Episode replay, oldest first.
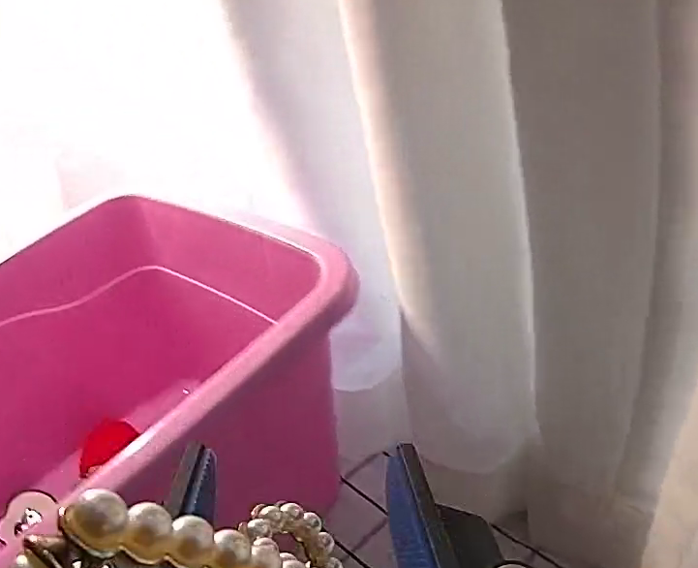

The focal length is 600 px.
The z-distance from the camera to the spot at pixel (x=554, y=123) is 21 centimetres.
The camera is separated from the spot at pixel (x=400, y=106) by 22 centimetres.
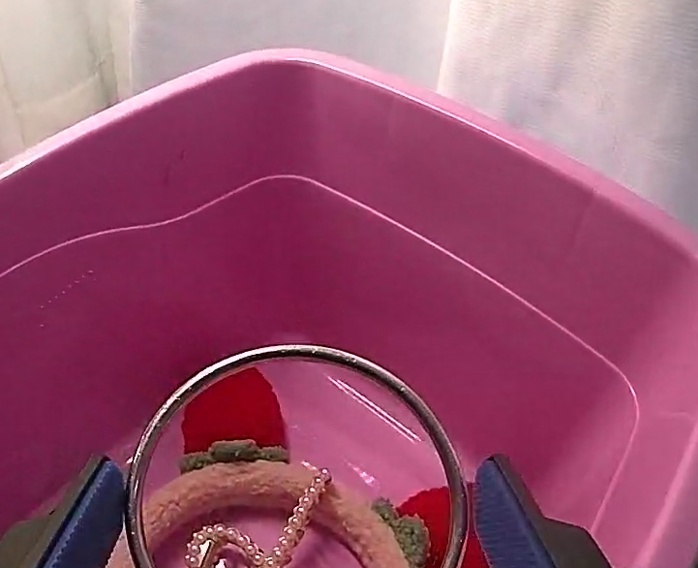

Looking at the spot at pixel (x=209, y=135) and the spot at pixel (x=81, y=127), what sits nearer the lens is the spot at pixel (x=81, y=127).
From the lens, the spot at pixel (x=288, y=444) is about 33 centimetres away.
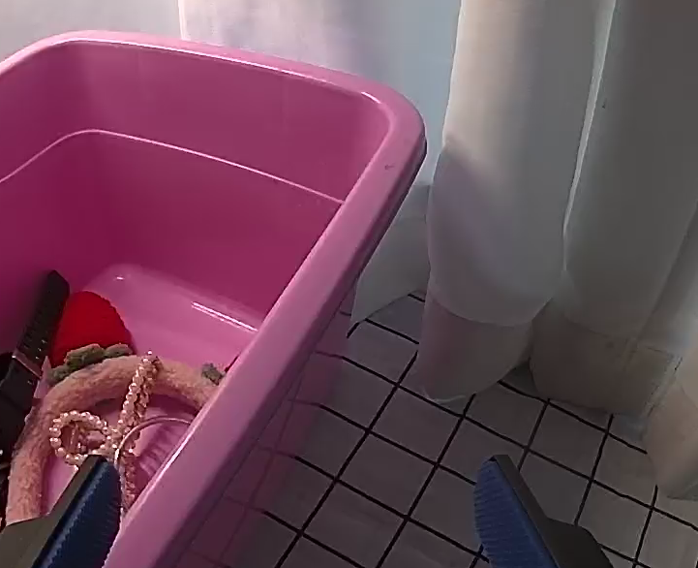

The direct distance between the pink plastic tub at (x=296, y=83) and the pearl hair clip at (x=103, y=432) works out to 21 centimetres.
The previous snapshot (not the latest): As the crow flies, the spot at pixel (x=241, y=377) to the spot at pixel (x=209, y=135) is 13 centimetres.
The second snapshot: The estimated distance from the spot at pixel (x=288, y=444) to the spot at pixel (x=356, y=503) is 7 centimetres.
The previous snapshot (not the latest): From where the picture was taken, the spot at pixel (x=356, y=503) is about 28 centimetres away.
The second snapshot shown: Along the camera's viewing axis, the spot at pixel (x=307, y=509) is 26 centimetres out.
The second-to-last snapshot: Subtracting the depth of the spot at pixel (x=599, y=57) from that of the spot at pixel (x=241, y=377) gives 13 centimetres.
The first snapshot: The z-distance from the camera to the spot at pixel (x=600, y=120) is 20 centimetres.
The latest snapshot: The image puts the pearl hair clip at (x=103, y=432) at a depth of 30 centimetres.
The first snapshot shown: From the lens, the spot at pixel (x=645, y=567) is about 27 centimetres away.
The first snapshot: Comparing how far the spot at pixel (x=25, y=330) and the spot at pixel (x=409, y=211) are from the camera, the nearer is the spot at pixel (x=409, y=211).
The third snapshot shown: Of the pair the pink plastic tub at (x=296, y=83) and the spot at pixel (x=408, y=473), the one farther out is the spot at pixel (x=408, y=473).
